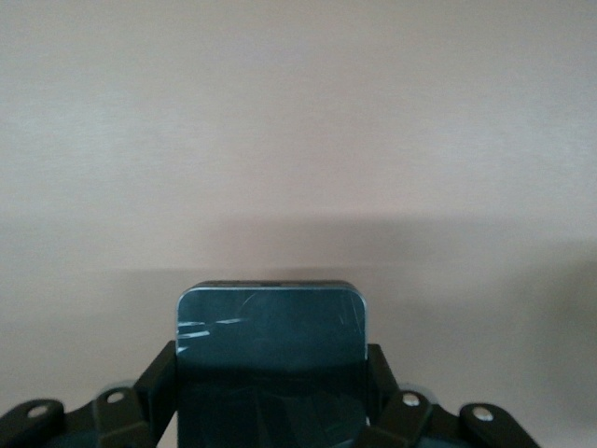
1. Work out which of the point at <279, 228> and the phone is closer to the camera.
The phone.
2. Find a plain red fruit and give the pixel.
Not found.
